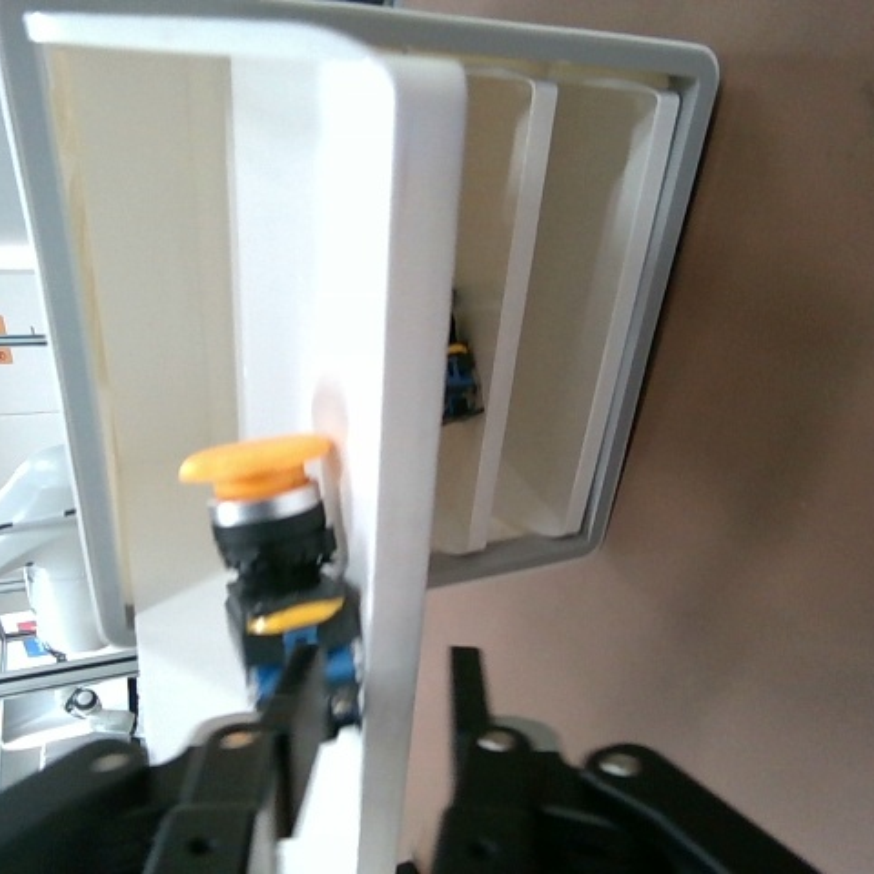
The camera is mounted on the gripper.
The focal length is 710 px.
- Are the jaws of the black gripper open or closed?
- The jaws of the gripper are open.
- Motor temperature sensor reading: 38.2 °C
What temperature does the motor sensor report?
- 38.2 °C
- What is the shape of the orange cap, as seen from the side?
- Flattened mushroom shape
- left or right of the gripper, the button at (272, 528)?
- Relative to the end effector, the button at (272, 528) falls on the left.
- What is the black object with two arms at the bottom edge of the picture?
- It is a robotic gripper.
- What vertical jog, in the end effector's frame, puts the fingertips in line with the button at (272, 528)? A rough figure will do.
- Relative to where the jaws point in the wrist view, the button at (272, 528) is 40mm up.
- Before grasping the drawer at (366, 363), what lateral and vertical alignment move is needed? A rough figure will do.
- To face the drawer at (366, 363) head-on, the hand should translate 1mm left and 80mm up.
